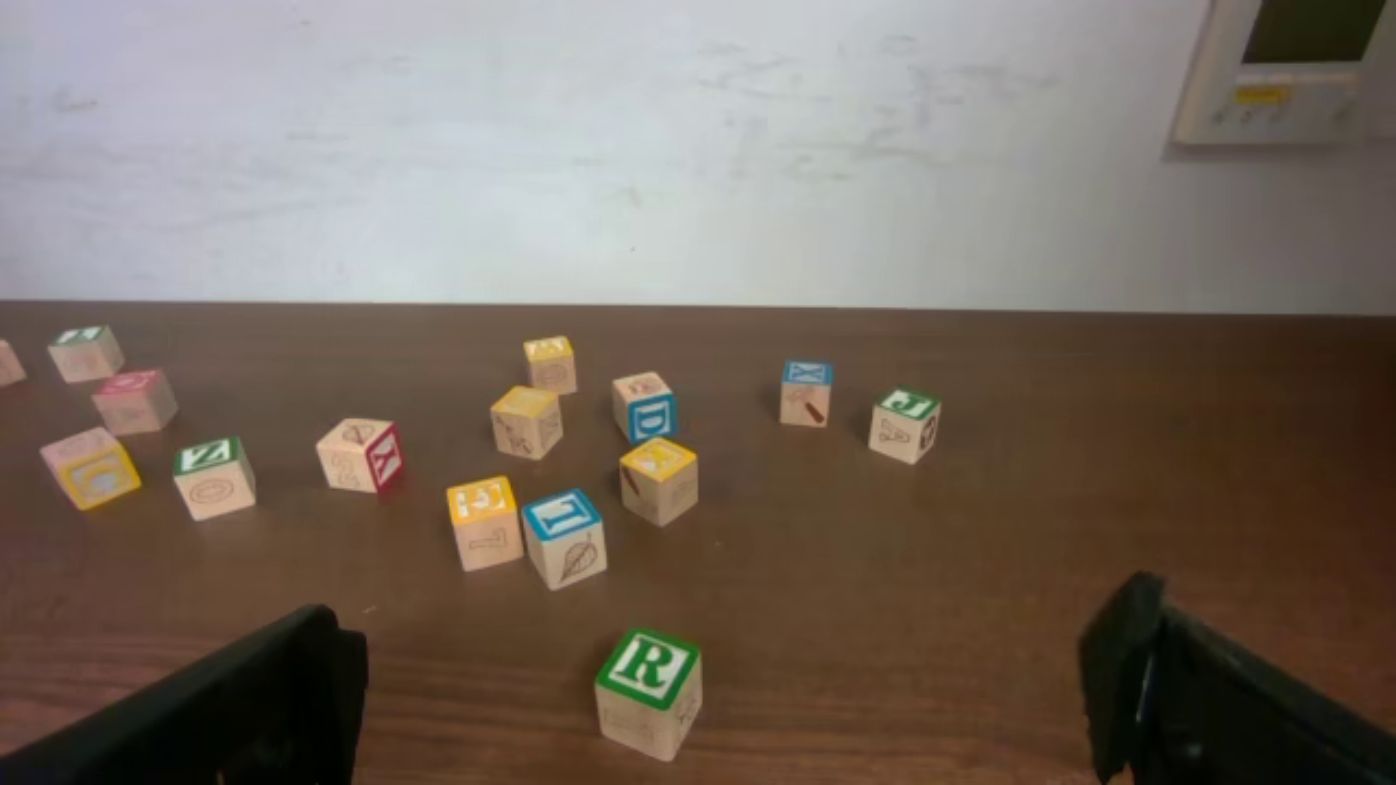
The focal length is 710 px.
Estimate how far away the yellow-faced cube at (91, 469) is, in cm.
39.6
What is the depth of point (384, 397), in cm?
49.7
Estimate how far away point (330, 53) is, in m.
0.543
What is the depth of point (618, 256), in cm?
61.4
